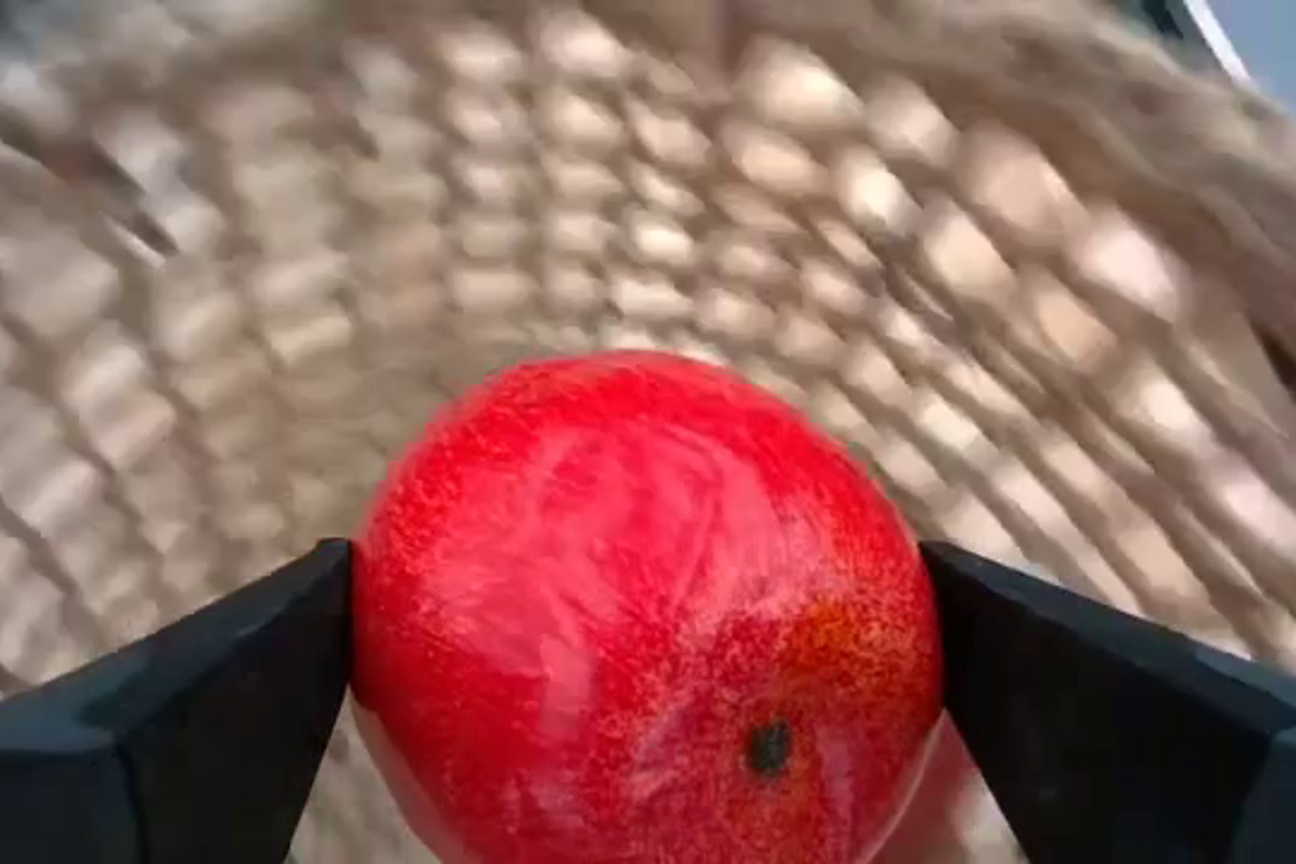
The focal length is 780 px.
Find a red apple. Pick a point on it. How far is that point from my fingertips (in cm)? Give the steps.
Where the fingertips would meet: pixel (646, 568), depth ≈ 10.9 cm
Red apple: pixel (651, 637), depth ≈ 7.8 cm
Ahead = object depth − fingertip depth = 7.8 − 10.9 = -3.1 cm
Right of the fingertips ≈ -0.2 cm
Down from the fingertips ≈ 0.2 cm
Distance = √(ahead² + right² + down²) = √((-3.1)² + (-0.2)² + 0.2²) = 3.1 cm
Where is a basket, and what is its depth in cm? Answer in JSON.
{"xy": [207, 224], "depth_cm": 17.7}
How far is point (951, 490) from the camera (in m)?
0.216
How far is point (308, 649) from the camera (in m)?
0.088
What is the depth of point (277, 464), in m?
0.257
